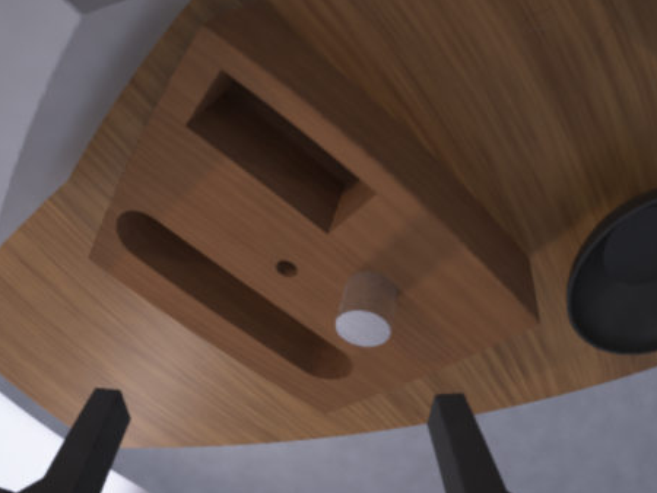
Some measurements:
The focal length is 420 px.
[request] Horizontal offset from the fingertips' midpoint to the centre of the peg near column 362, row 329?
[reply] 0.026m
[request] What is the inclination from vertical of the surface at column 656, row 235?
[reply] 90°
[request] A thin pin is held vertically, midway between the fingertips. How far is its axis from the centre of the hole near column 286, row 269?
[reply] 0.020m
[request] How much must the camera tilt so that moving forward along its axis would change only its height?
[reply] 42°
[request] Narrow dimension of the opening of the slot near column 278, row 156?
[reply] 0.022m
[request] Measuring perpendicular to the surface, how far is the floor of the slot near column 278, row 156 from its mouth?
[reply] 0.030m
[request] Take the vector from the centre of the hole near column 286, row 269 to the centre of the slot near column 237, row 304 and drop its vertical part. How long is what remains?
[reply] 0.032m
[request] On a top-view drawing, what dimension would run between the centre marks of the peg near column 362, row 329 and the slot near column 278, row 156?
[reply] 0.055m
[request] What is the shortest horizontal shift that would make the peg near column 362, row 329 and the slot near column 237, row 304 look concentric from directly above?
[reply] 0.055m
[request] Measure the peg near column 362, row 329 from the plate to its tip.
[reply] 0.017m
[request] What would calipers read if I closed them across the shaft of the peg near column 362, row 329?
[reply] 0.017m
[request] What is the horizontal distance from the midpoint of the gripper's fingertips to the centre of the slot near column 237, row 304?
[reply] 0.030m
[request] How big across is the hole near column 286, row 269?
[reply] 0.008m
